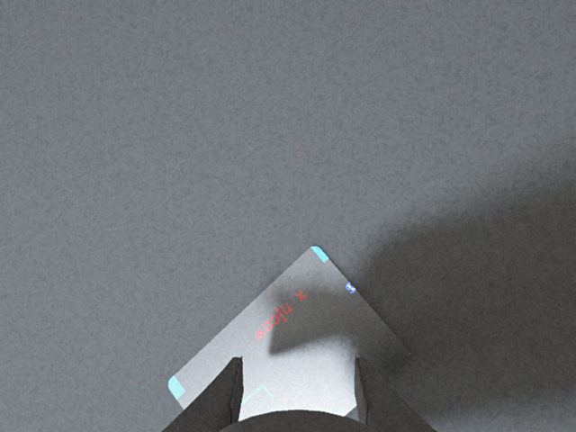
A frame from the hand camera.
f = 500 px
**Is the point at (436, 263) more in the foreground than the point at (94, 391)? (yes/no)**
yes

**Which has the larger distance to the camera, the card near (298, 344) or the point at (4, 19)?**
the point at (4, 19)

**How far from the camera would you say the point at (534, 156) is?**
16.9 cm

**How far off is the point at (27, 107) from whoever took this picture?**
24.3 cm

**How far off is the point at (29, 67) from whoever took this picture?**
24.5 cm

